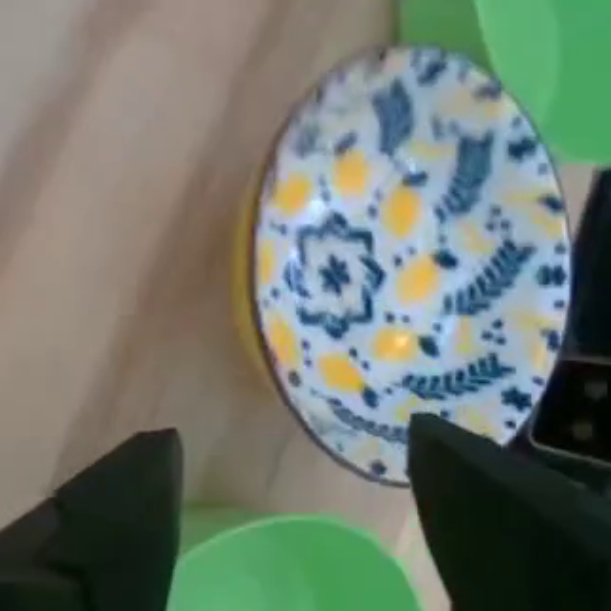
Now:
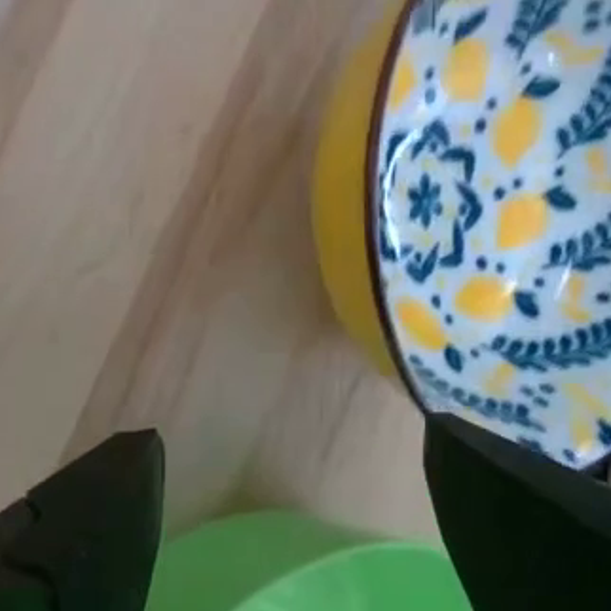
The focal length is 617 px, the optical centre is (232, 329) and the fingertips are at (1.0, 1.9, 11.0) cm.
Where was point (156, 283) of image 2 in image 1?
[129, 333]
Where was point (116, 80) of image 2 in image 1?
[98, 187]
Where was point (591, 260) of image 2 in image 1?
[474, 307]
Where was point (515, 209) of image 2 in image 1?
[412, 272]
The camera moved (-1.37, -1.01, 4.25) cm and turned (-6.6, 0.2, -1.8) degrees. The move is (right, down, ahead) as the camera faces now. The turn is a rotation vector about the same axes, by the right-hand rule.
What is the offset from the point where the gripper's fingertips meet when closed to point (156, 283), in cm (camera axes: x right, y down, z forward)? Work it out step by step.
Match in image 1: (129, 333)
Lens distortion: small
Without the rotation = (129, 333) rotated by (6.6, -0.2, 1.8) degrees = (127, 258)
Disparity in x = 127 − 156 = -29 px
Pixels from centre = 127 − 232 = -105 px
Depth = (focal length × move right − pixels from centre × move ahead) ÷ disparity = (617 × (-1.37) − (-105) × 4.25) ÷ (-29) = (-845.29 − (-446.25)) ÷ (-29) = -399.04 ÷ (-29) = 13.8 cm
Right of the camera = (x − centre x) × depth ÷ focal length = (156 − 232) × 13.8 ÷ 617 = -1.7 cm
Down from the camera = (y − centre y) × depth ÷ focal length = (283 − 329) × 13.8 ÷ 617 = -1.0 cm
Offset = (right, down, depth) − fingertips = (-1.7, -1.0, 13.8) − (1.0, 1.9, 11.0) = (-2.7, -2.9, 2.8) cm
Between the fingers? no
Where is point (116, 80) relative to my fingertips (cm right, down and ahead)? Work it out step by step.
Match in image 1: (98, 187)
Lens distortion: small
Without the rotation = (98, 187) rotated by (6.6, -0.2, 1.8) degrees = (97, 105)
Disparity in y = 105 − 80 = 25 px
Pixels from centre = 105 − 329 = -224 px
Depth = (focal length × move down − pixels from centre × move ahead) ÷ disparity = (617 × (-1.01) − (-224) × 4.25) ÷ 25 = (-623.17 − (-952)) ÷ 25 = 328.83 ÷ 25 = 13.2 cm
Right of the camera = (x − centre x) × depth ÷ focal length = (116 − 232) × 13.2 ÷ 617 = -2.5 cm
Down from the camera = (y − centre y) × depth ÷ focal length = (80 − 329) × 13.2 ÷ 617 = -5.3 cm
Offset = (right, down, depth) − fingertips = (-2.5, -5.3, 13.2) − (1.0, 1.9, 11.0) = (-3.5, -7.2, 2.2) cm
Between the fingers? no
